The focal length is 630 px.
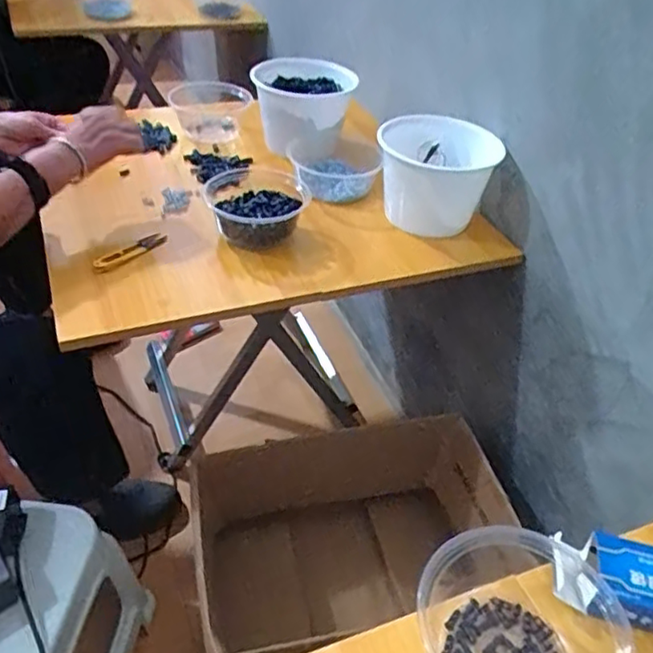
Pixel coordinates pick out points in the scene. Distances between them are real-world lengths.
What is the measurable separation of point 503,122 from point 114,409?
0.952 m

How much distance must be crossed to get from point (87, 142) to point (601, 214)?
0.660 metres

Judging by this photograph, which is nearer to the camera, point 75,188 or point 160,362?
point 75,188

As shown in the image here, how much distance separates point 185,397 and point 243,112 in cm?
59.3

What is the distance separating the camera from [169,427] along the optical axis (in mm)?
1372

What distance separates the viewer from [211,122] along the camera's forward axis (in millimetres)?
1165

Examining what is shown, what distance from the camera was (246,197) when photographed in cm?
88.6

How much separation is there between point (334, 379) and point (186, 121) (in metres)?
0.571

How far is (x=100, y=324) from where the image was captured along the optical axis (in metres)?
0.722

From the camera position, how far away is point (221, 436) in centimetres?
129.8

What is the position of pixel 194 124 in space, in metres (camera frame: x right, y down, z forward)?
(-0.238, -0.364, 1.146)

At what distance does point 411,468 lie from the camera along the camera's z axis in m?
1.031

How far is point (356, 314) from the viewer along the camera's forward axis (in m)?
1.352

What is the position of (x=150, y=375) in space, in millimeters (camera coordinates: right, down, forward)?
(-374, 105, 1349)

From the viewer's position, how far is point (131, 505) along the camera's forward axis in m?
1.013

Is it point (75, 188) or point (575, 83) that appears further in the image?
point (75, 188)

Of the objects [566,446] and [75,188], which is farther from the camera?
[75,188]

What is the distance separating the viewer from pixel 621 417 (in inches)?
30.16

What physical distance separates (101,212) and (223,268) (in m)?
0.386

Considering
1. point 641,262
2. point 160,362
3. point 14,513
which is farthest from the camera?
point 160,362

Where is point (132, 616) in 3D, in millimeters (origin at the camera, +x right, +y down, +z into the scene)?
(-272, 408, 891)

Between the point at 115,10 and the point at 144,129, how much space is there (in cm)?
53.8

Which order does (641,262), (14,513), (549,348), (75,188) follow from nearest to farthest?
(641,262)
(14,513)
(549,348)
(75,188)
